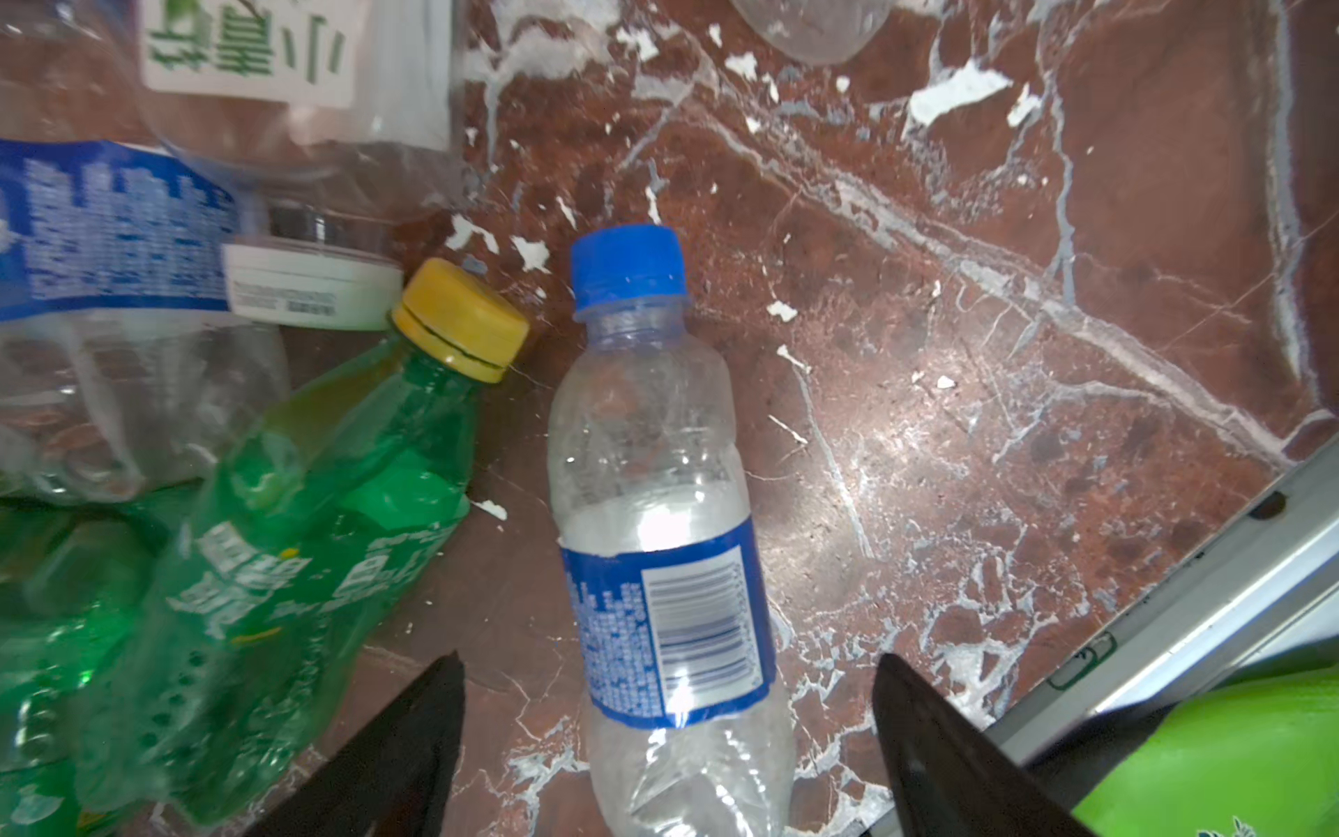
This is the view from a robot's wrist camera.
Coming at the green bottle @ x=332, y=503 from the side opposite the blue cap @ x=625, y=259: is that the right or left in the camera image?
left
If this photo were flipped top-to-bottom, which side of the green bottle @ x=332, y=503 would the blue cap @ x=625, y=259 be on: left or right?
right
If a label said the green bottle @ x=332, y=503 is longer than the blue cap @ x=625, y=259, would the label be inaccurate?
no
